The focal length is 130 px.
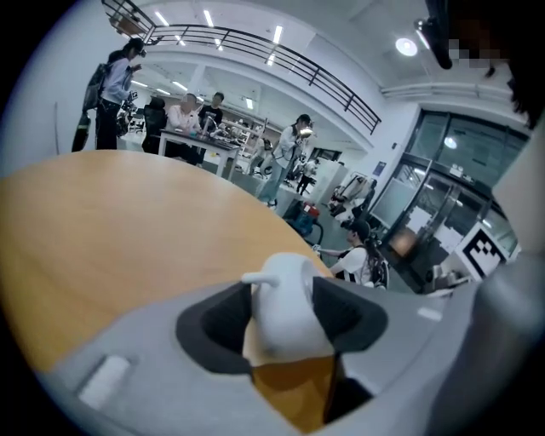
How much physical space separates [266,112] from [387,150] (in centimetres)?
429.2

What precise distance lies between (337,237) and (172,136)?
9.886ft

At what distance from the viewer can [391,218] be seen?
2804 millimetres

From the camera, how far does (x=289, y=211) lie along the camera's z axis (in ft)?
6.181

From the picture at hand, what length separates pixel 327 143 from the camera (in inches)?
174.01

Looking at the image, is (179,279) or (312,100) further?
(312,100)

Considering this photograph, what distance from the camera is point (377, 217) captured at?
3.189 metres

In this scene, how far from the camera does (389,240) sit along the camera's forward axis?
2719 mm

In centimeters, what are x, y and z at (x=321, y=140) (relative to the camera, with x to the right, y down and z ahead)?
(181.9, -304.2, 451.5)

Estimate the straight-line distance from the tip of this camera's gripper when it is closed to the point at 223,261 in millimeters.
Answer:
89

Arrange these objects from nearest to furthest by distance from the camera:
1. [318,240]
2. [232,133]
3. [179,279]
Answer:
[179,279], [318,240], [232,133]

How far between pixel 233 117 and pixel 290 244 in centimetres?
471.2

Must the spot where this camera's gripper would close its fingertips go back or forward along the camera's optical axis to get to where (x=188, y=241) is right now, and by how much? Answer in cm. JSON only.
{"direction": "forward", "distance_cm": 4.5}

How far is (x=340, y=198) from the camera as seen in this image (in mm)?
3980

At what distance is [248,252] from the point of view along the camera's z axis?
18.7 centimetres

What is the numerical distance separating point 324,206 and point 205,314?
4485 mm

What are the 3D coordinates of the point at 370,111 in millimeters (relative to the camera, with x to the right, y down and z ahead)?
(2953, -3304, 2779)

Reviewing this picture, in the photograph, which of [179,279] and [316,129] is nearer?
[179,279]

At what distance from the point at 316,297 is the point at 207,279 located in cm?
11.7

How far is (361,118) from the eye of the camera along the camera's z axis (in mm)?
2941

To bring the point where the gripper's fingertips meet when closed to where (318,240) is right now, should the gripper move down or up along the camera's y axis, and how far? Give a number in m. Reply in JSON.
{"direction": "down", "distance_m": 0.322}

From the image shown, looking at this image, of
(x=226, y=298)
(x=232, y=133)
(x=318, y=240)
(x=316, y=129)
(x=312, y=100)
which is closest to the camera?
(x=226, y=298)

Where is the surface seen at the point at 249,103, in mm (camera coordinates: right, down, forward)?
(-884, -3872, 3466)

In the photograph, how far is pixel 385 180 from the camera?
292.7cm

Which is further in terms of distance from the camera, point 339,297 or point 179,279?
point 179,279

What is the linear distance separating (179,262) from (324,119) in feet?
13.451

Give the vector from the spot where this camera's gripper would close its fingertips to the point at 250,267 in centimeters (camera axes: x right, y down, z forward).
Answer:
(-4.2, 1.6, 5.6)
